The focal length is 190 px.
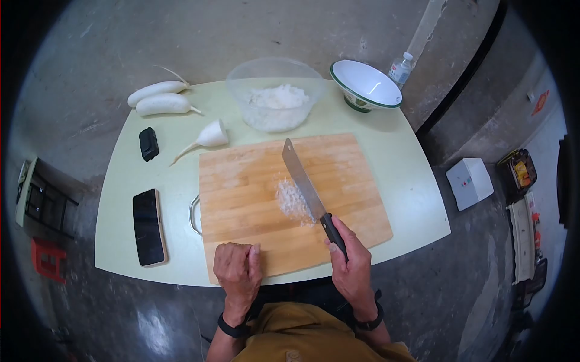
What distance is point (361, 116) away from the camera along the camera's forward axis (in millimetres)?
516

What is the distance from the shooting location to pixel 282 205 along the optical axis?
346 millimetres

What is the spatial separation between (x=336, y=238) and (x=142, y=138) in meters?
0.527

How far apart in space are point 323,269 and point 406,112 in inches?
30.24

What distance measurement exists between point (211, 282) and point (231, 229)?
11.0 centimetres

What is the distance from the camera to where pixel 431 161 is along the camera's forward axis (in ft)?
5.162

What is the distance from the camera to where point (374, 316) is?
8.80 inches

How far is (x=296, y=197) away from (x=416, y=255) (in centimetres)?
123.9

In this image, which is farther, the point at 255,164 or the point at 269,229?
the point at 255,164

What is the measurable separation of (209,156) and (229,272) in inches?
9.95

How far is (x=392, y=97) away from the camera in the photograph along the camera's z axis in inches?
18.26

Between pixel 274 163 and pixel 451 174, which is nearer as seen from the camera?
pixel 274 163

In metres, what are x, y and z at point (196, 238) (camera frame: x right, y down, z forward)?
(-0.180, 0.111, 0.320)

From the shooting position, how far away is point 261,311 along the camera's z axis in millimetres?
373

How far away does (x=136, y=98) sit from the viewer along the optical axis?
16.43 inches

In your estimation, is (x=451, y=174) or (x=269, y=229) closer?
(x=269, y=229)

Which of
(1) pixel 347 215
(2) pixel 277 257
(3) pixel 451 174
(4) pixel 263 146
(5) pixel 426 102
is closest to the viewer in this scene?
(2) pixel 277 257

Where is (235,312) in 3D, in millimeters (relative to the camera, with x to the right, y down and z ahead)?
(-90, 219, 247)

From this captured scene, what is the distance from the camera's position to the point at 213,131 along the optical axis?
375mm

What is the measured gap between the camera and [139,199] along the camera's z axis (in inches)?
12.71

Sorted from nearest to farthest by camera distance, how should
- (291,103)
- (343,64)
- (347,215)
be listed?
(347,215) → (291,103) → (343,64)

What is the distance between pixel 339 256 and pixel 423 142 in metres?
2.119

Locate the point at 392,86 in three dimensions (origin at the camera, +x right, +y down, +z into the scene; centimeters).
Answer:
(33.1, -30.3, 46.6)
